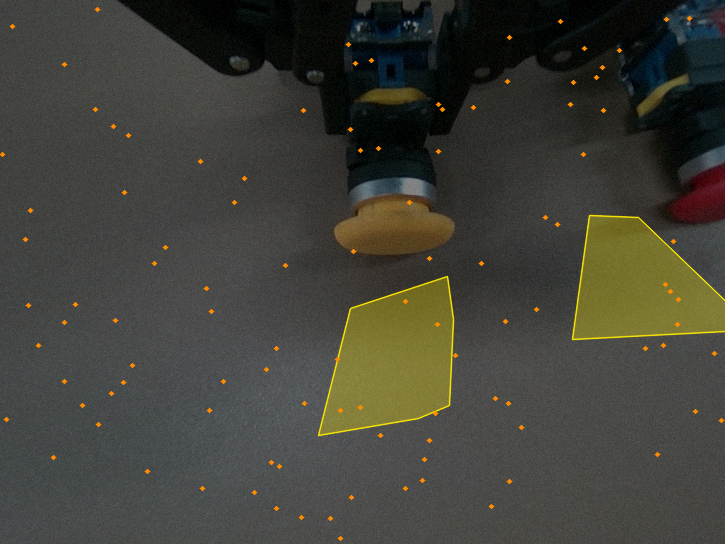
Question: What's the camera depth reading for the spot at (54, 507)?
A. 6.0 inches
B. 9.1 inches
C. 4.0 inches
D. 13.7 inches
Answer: A

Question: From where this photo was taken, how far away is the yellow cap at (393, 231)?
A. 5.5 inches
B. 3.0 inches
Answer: A

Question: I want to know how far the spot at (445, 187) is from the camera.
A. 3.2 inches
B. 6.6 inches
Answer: B

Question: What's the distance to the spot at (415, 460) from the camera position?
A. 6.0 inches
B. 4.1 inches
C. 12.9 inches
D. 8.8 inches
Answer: A

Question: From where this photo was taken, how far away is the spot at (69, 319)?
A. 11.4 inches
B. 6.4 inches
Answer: B

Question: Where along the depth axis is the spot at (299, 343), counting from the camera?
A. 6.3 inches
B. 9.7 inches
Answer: A

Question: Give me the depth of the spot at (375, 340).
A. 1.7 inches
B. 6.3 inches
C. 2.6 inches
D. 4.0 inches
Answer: B

